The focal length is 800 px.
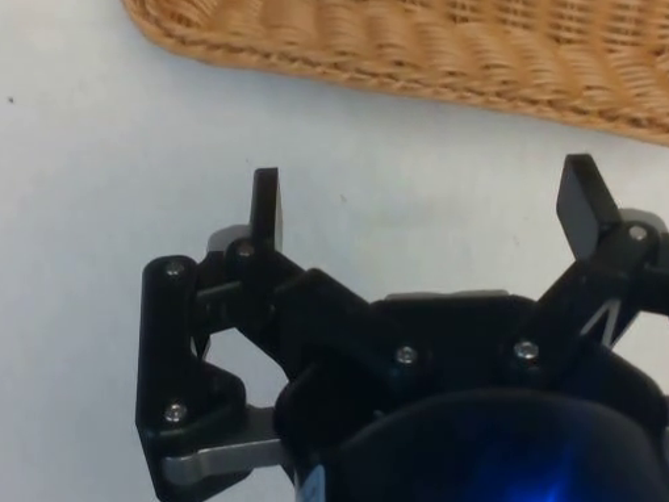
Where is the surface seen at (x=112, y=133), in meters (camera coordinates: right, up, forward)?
(-0.123, 0.065, 0.443)

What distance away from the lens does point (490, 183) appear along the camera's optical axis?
454 mm

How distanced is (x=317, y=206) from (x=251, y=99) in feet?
0.23

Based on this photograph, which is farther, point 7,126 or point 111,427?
point 111,427

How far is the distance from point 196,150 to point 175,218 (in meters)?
0.04

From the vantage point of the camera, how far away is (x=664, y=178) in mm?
452

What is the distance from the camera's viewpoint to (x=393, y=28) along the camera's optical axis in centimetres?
38.3

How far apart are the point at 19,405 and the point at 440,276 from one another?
0.29 metres

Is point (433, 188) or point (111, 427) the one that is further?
point (111, 427)

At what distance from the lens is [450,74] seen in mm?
367

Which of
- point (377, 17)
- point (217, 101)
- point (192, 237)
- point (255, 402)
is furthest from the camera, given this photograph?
point (255, 402)

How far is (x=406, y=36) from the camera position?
1.247ft

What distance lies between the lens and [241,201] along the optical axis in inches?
18.12

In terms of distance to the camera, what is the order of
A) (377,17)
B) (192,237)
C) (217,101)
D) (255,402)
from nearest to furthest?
(377,17) → (217,101) → (192,237) → (255,402)

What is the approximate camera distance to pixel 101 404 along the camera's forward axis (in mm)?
528

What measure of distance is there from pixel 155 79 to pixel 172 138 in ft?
0.11

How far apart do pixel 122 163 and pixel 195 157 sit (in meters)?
0.04

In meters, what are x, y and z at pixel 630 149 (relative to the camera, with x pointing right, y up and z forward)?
(0.161, 0.055, 0.446)

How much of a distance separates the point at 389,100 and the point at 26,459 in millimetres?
355

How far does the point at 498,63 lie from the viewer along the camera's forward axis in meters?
0.38

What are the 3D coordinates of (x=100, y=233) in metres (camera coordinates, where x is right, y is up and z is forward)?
(-0.138, 0.010, 0.470)

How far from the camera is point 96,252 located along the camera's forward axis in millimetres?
476

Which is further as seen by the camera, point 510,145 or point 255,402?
point 255,402
